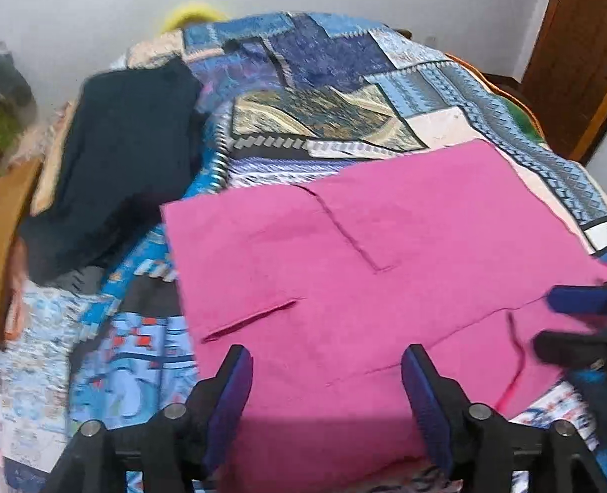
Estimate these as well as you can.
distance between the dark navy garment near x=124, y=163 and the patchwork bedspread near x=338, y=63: 43cm.
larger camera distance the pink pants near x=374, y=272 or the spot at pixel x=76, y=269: The spot at pixel x=76, y=269.
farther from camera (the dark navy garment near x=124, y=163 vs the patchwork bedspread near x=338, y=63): The patchwork bedspread.
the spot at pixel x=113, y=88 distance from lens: 35cm.
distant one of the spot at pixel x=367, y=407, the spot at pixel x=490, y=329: The spot at pixel x=490, y=329.
